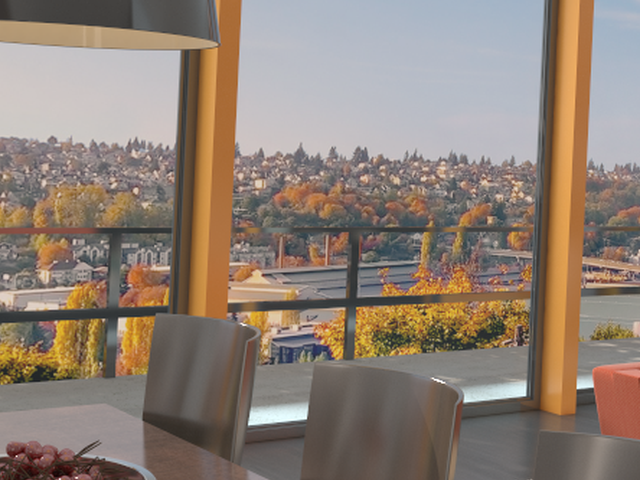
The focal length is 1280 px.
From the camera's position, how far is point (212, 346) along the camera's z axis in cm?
334

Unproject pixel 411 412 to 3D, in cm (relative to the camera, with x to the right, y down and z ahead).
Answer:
(19, 35, 266)

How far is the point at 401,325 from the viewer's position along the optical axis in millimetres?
6613

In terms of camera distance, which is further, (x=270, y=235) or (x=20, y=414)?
(x=270, y=235)

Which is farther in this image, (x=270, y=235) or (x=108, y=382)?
(x=270, y=235)

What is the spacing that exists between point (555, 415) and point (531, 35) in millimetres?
2083

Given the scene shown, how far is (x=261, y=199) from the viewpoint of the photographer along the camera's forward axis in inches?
240

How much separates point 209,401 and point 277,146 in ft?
9.58

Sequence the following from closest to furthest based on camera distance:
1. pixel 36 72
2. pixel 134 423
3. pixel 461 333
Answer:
pixel 134 423 → pixel 36 72 → pixel 461 333

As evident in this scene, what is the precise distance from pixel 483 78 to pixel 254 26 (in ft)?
4.70

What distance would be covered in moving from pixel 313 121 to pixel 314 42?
39 centimetres

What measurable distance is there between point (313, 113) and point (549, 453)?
13.7 feet

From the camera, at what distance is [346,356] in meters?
6.44

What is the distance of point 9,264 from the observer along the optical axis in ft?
17.9

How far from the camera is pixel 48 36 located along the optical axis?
8.29 ft

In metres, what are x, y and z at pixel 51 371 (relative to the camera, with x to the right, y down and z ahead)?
(-1.15, 0.56, 5.59)

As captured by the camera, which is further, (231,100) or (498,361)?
(498,361)

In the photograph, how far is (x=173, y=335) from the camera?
3386 mm

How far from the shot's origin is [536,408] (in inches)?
281

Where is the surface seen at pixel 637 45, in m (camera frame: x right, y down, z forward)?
(1.87, -1.14, 7.40)

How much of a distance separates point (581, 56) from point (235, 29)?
2162 mm

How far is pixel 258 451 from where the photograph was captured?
5.97 m

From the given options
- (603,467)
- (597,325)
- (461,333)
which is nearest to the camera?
(603,467)
